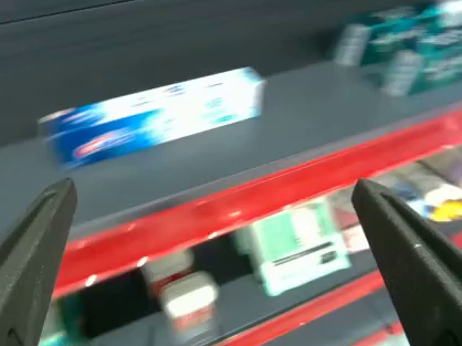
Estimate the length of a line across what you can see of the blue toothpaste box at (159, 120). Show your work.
Actual size ≈ 5.1 cm
Endpoints: (151, 89), (165, 142)
Apparent size = √((165 - 151)² + (142 - 89)²) = 55 px
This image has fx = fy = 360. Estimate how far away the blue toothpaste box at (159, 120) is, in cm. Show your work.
Distance = focal length × actual size / apparent size = 360 × 5.1 / 55 = 33.4 cm
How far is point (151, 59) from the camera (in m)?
0.498
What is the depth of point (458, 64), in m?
0.395
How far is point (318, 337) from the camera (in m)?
1.040
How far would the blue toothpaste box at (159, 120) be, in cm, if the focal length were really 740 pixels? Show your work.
Distance = focal length × actual size / apparent size = 740 × 5.1 / 55 = 68.6 cm
